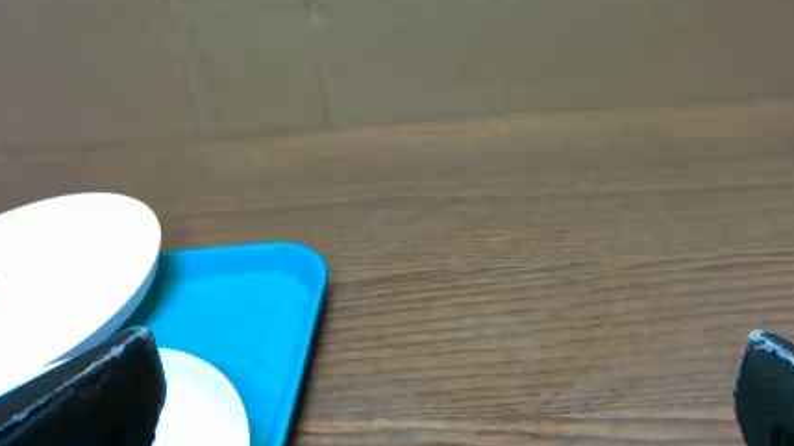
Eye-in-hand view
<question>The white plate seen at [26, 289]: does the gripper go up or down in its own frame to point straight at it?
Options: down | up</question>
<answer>down</answer>
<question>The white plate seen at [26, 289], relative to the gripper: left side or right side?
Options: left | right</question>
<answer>left</answer>
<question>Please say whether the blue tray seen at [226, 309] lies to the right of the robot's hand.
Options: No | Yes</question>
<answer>No</answer>
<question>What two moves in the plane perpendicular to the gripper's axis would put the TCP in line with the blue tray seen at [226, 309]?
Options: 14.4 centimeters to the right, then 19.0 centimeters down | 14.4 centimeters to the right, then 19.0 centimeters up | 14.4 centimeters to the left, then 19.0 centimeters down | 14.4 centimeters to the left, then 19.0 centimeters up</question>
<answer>14.4 centimeters to the left, then 19.0 centimeters down</answer>
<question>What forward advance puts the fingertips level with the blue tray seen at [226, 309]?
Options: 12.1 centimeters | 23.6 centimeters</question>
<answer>23.6 centimeters</answer>
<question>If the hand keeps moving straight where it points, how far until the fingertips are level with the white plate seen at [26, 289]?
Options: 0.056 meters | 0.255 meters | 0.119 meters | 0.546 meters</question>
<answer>0.255 meters</answer>
